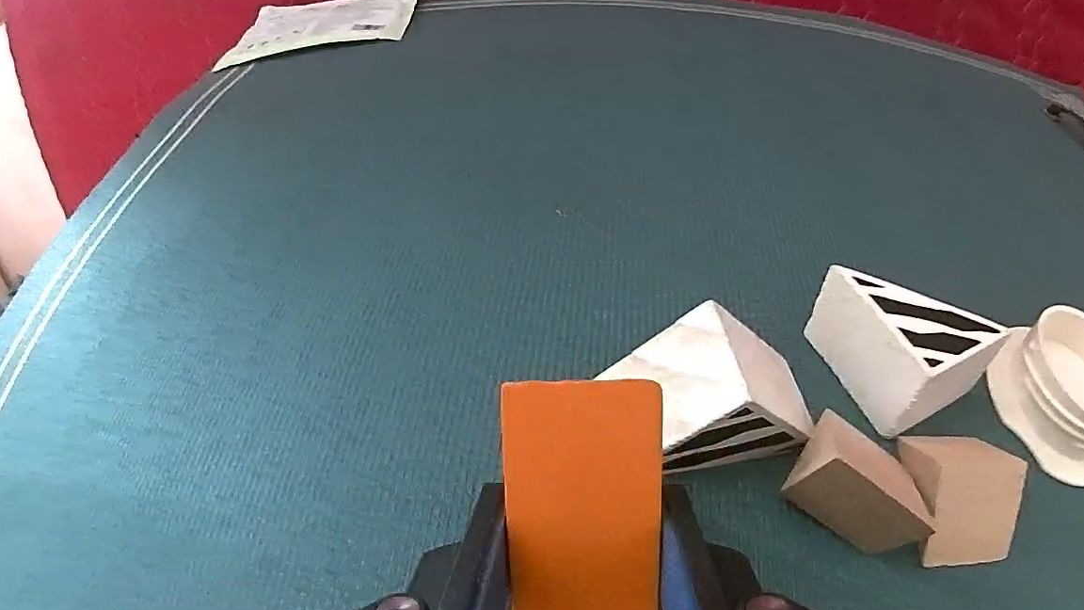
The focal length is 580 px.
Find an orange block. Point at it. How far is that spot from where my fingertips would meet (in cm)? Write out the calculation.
Where the fingertips would meet: pixel (589, 501), depth ≈ 13.1 cm
Orange block: pixel (578, 441), depth ≈ 10.4 cm
Ahead = object depth − fingertip depth = 10.4 − 13.1 = -2.7 cm
Right of the fingertips ≈ -0.2 cm
Down from the fingertips ≈ -1.8 cm
Distance = √(ahead² + right² + down²) = √((-2.7)² + (-0.2)² + (-1.8)²) = 3.3 cm
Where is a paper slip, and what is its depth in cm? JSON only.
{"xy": [374, 16], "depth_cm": 33.6}
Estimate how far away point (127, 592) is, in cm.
10.7
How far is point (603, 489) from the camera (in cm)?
10.4
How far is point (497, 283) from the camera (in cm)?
17.9
